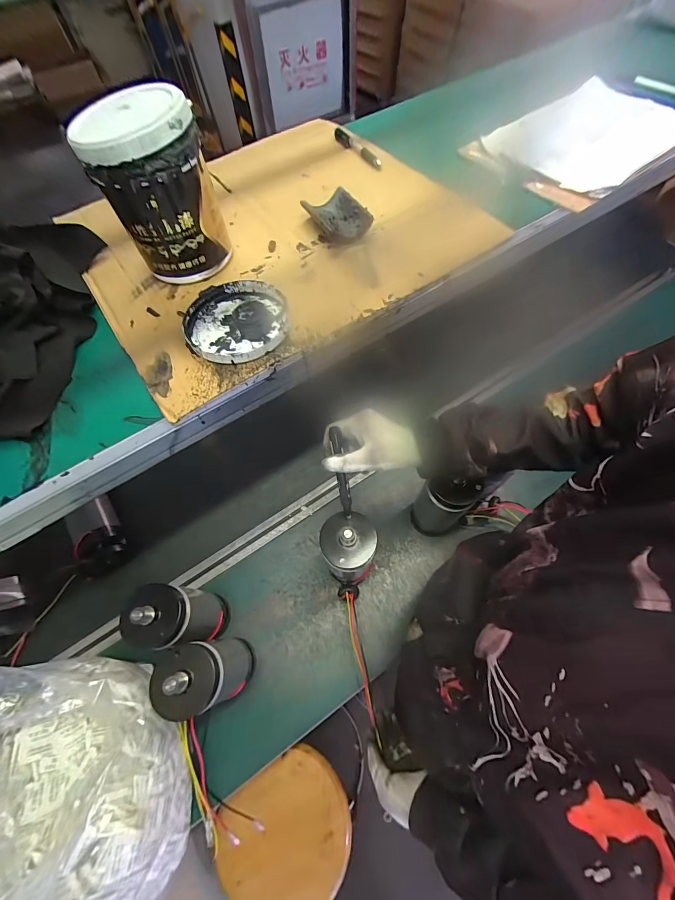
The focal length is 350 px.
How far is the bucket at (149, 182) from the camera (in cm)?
41.5
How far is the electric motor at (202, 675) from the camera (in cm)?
50.4
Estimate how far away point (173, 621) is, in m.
0.50
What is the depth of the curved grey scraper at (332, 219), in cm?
48.3
